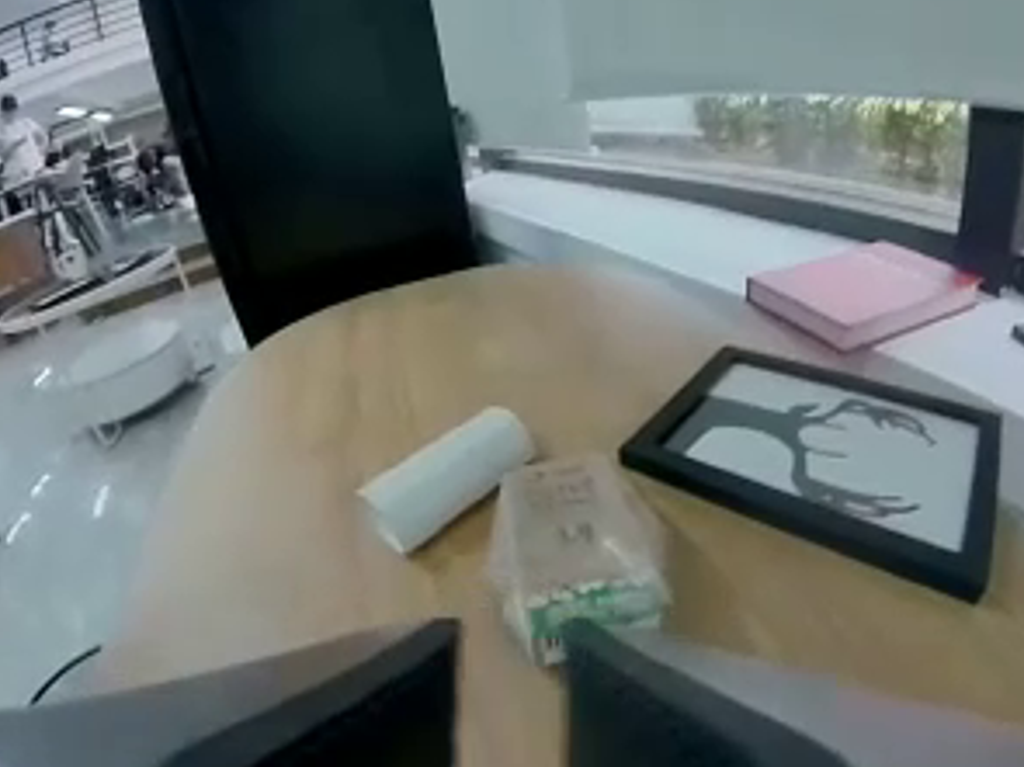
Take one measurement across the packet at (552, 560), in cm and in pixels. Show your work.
Actual span ≈ 8.1 cm
Edge pixels: (490, 582), (657, 524)
Span in pixels = sqrt((657 - 490)^2 + (582 - 524)^2) = 177 px
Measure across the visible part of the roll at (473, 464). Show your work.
Actual span ≈ 10.7 cm
Edge pixels: (375, 526), (527, 430)
Span in pixels = sqrt((527 - 375)^2 + (526 - 430)^2) = 180 px
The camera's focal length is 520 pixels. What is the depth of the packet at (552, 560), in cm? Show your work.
Depth = focal length * actual span / span in pixels = 520 * 8.1 / 177 = 23.8 cm
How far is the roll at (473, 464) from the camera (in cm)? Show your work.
Depth = focal length * actual span / span in pixels = 520 * 10.7 / 180 = 30.9 cm
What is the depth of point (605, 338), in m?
0.467
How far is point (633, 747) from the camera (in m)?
0.080
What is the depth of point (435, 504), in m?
0.285
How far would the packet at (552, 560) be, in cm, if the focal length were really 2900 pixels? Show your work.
Depth = focal length * actual span / span in pixels = 2900 * 8.1 / 177 = 132.7 cm
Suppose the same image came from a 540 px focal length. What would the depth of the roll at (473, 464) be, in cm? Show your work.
Depth = focal length * actual span / span in pixels = 540 * 10.7 / 180 = 32.1 cm
